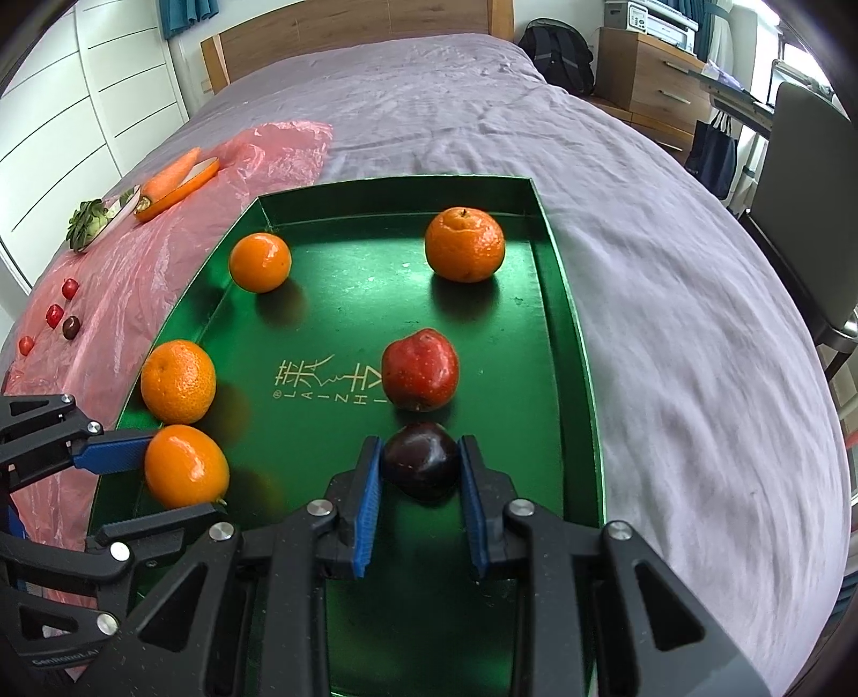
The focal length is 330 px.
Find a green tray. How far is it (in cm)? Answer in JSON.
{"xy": [296, 354], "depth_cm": 16.6}
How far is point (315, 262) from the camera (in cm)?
20.9
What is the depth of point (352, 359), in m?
0.160
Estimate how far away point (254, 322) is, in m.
0.183
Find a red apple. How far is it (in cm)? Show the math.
Pixel: (421, 364)
Opposite edges: (383, 389), (457, 356)
Apparent span = sqrt((457 - 383)**2 + (389 - 356)**2) = 81 px
Real span ~ 3.2 cm
Depth = focal length * real span / apparent span = 330 * 3.2 / 81 = 13.0 cm
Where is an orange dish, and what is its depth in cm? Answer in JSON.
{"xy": [207, 168], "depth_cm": 36.3}
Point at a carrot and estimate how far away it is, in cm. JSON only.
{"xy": [177, 170], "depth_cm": 37.5}
